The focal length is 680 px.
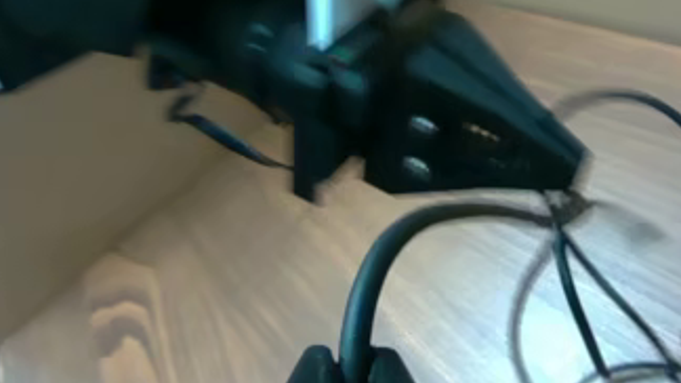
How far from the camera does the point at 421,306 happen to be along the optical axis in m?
0.591

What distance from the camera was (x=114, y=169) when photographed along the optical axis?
927 mm

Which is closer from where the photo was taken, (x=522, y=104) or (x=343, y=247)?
(x=522, y=104)

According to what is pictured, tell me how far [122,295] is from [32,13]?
2.157 ft

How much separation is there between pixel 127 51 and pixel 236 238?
1.825ft

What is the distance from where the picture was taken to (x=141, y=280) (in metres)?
0.868

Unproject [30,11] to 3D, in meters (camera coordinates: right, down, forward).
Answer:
(-0.120, -0.070, 0.260)

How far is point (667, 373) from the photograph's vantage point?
44.2 centimetres

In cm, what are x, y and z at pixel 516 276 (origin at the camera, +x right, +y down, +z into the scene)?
(14.2, 6.8, 55.7)

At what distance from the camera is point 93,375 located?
785 millimetres

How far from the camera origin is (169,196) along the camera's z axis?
3.206 feet

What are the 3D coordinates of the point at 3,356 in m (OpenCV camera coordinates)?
(-0.446, 0.217, 0.931)

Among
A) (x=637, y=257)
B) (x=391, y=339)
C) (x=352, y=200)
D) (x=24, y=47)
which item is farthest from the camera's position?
(x=352, y=200)

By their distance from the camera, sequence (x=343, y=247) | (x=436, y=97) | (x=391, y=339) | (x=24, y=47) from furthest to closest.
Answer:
(x=343, y=247) → (x=391, y=339) → (x=24, y=47) → (x=436, y=97)

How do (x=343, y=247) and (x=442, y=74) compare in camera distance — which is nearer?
(x=442, y=74)

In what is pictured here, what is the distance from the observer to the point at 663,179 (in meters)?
0.543

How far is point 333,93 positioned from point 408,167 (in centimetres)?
4.8

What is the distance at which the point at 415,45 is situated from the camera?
9.90 inches

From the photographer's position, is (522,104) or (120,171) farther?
(120,171)

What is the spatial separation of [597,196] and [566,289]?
9.4 centimetres

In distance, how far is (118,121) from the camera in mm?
904

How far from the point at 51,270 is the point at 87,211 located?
0.094m

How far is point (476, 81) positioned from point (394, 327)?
37.4 centimetres
